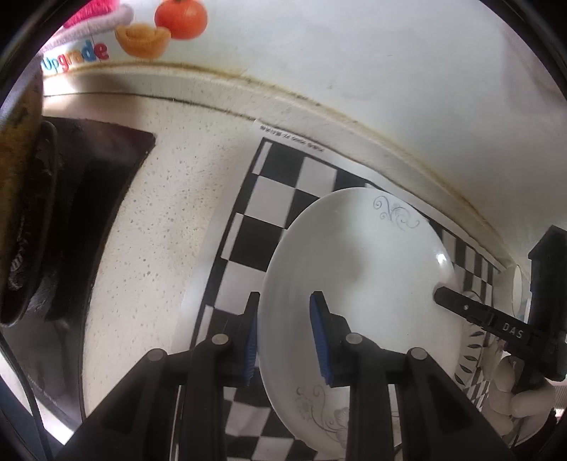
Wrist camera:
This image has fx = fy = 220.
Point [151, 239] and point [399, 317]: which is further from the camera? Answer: point [151, 239]
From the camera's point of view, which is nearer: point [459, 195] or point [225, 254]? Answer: point [225, 254]
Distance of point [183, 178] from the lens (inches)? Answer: about 8.0 in
